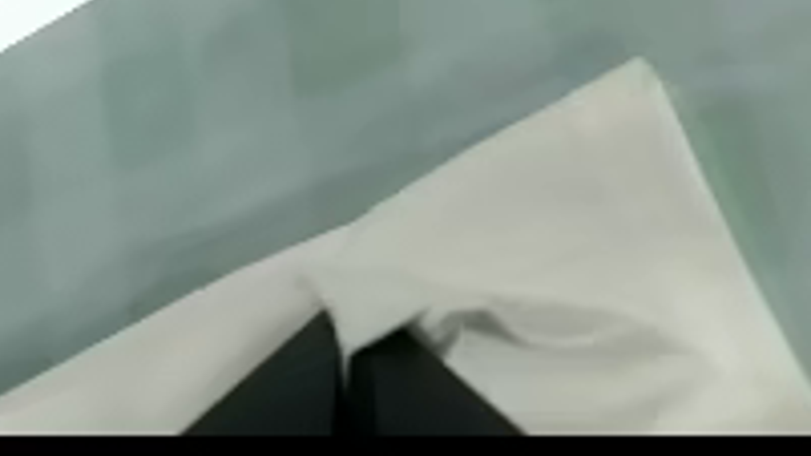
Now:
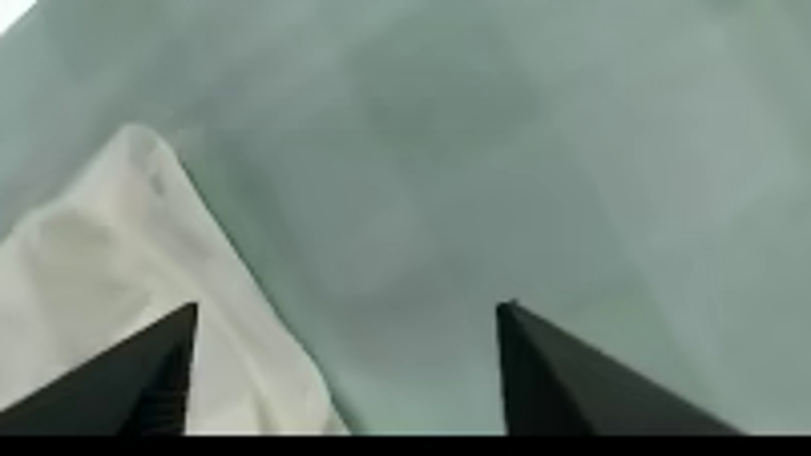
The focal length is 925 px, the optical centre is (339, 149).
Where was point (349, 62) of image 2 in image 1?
out of view
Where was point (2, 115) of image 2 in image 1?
[407, 29]
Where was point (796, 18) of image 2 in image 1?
out of view
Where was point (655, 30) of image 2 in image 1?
out of view
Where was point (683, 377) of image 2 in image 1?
out of view
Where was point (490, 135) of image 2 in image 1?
out of view
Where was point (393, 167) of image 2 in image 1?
out of view
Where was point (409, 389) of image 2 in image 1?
out of view
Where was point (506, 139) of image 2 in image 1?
out of view
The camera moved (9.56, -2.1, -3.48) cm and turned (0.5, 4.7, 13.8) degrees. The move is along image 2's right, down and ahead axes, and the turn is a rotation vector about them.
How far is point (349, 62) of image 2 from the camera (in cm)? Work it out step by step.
Same point in image 1: out of view, so can't triangulate
Depth ≈ 23.1 cm
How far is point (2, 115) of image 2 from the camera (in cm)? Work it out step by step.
Same point in image 1: (407, 29)
Lens distortion: small
Without the rotation = (407, 29) rotated by (-0.5, -4.7, -13.8) degrees = (302, 34)
Disparity in x = 302 − 2 = 300 px
Pixels from centre = 302 − 339 = -37 px
Depth = (focal length × move right − pixels from centre × move ahead) / disparity = (925 × 9.56 − (-37) × (-3.48)) / 300 = (8843 − 128.76) / 300 = 8714.24 / 300 = 29.0 cm
